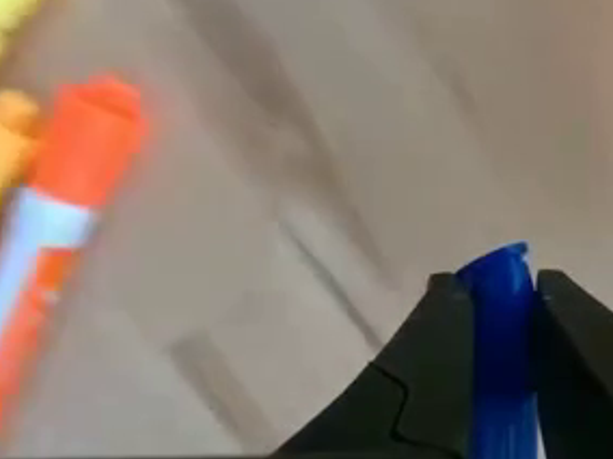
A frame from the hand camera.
<question>Estimate the camera's range to the spot at pixel (x=376, y=91). Measure in mm.</question>
<answer>172</answer>
<question>What's the distance to the spot at pixel (x=501, y=223) from the camera position, in mm?</question>
<answer>175</answer>
<question>How far into the scene is the spot at pixel (x=50, y=214), counting from the camera, in mm?</question>
<answer>170</answer>
<question>distance from camera to the spot at pixel (x=570, y=61), in mm?</question>
<answer>165</answer>
<question>I want to know how far the spot at pixel (x=294, y=354) is from the camera. Measure in mm.</question>
<answer>187</answer>
